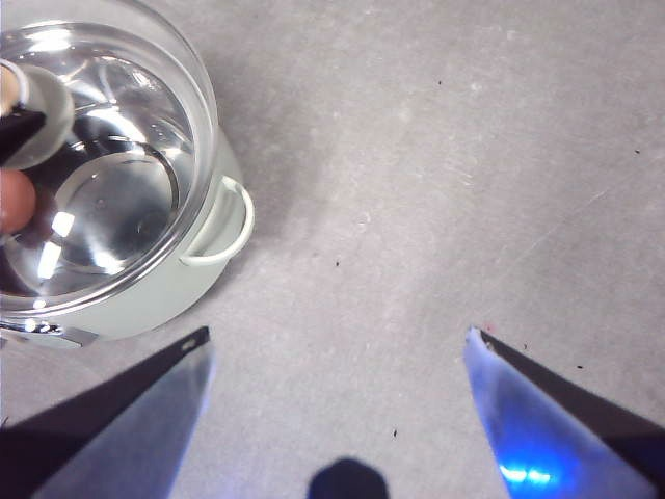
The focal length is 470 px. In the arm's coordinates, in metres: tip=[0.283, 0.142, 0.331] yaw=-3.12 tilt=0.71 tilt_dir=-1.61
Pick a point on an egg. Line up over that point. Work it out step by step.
Egg: pixel (16, 203)
Where the gripper would land: (320, 390)
Error right in the picture ≈ -0.258 m
Error up in the picture ≈ 0.145 m
Picture right, in the arm's axes = (cos(yaw), sin(yaw)) = (cos(-3.12), sin(-3.12)) = (-1.000, -0.022)
Picture up, in the arm's axes = (-sin(yaw), cos(yaw)) = (0.022, -1.000)
Move = error right × picture right + error up × picture up = -0.258 × (-1.000, -0.022) + 0.145 × (0.022, -1.000) = (0.261, -0.139) m
Target = tip + move = (0.283, 0.142) + (0.261, -0.139) = (0.544, 0.003) m
Length of the move = √(0.261² + (-0.139)²) = 0.296 m
Lined up to begin with (within 0.02 m)? 0.296 ≥ 0.02, so no
